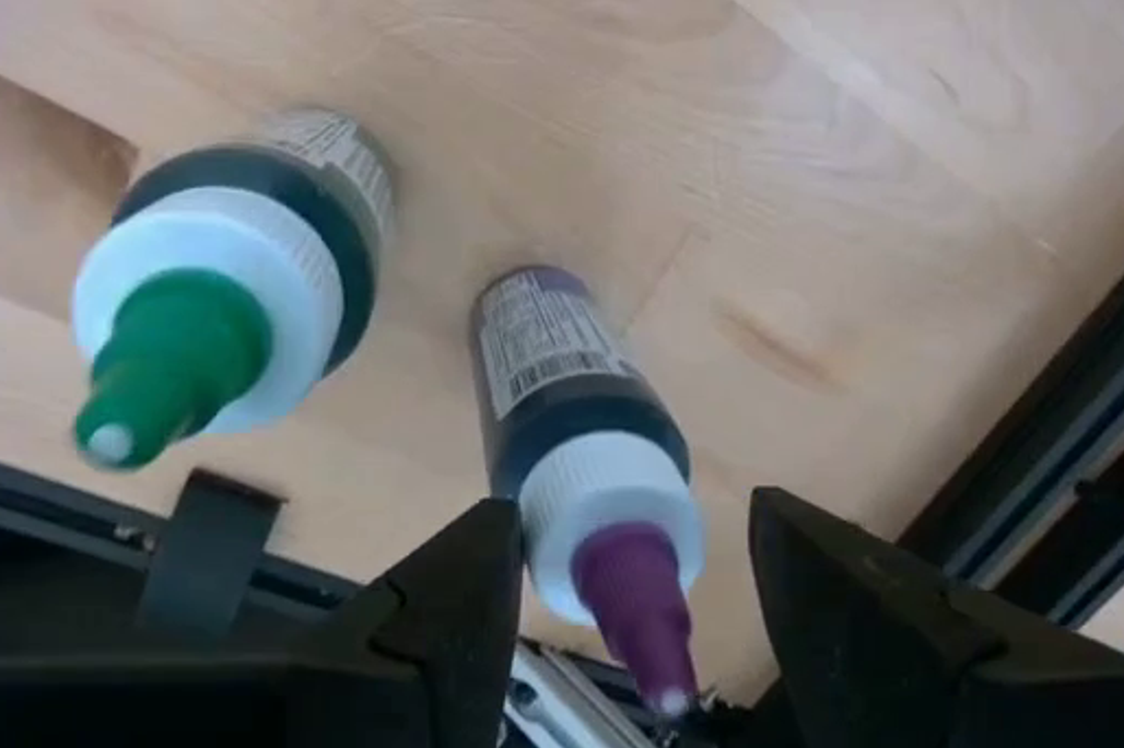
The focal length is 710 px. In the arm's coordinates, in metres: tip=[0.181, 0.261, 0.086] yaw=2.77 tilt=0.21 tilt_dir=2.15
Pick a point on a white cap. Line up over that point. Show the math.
White cap: pixel (611, 510)
Going straight down, the gripper lands at: (637, 515)
Gap right in the image ~ -0.008 m
Gap up in the image ~ 0.011 m
Image right, in the arm's axes = (cos(yaw), sin(yaw)) = (cos(2.77), sin(2.77)) = (-0.932, 0.363)
Image up, in the arm's axes = (-sin(yaw), cos(yaw)) = (-0.363, -0.932)
Move = gap right * image right + gap up * image up = -0.008 * (-0.932, 0.363) + 0.011 * (-0.363, -0.932) = (0.003, -0.013) m
New position = tip + move = (0.181, 0.261) + (0.003, -0.013) = (0.184, 0.248) m
Length of the move = sqrt(0.003**2 + (-0.013)**2) = 0.013 m
Lined up to begin with (within 0.02 m)? 0.013 < 0.02, so yes
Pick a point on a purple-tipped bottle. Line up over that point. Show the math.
Purple-tipped bottle: pixel (567, 412)
Going straight down, the gripper lands at: (637, 515)
Gap right in the image ~ -0.010 m
Gap up in the image ~ 0.015 m
Image right, in the arm's axes = (cos(yaw), sin(yaw)) = (cos(2.77), sin(2.77)) = (-0.932, 0.363)
Image up, in the arm's axes = (-sin(yaw), cos(yaw)) = (-0.363, -0.932)
Move = gap right * image right + gap up * image up = -0.010 * (-0.932, 0.363) + 0.015 * (-0.363, -0.932) = (0.004, -0.018) m
New position = tip + move = (0.181, 0.261) + (0.004, -0.018) = (0.185, 0.243) m
Length of the move = sqrt(0.004**2 + (-0.018)**2) = 0.018 m
Lined up to begin with (within 0.02 m)? 0.018 < 0.02, so yes
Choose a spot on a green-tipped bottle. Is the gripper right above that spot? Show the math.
Green-tipped bottle: pixel (217, 281)
Going straight down, the gripper lands at: (637, 515)
Gap right in the image ~ -0.051 m
Gap up in the image ~ 0.042 m
Image right, in the arm's axes = (cos(yaw), sin(yaw)) = (cos(2.77), sin(2.77)) = (-0.932, 0.363)
Image up, in the arm's axes = (-sin(yaw), cos(yaw)) = (-0.363, -0.932)
Move = gap right * image right + gap up * image up = -0.051 * (-0.932, 0.363) + 0.042 * (-0.363, -0.932) = (0.032, -0.058) m
New position = tip + move = (0.181, 0.261) + (0.032, -0.058) = (0.213, 0.203) m
Length of the move = sqrt(0.032**2 + (-0.058)**2) = 0.066 m
Lined up (within 0.02 m)? 0.066 >= 0.02, so no
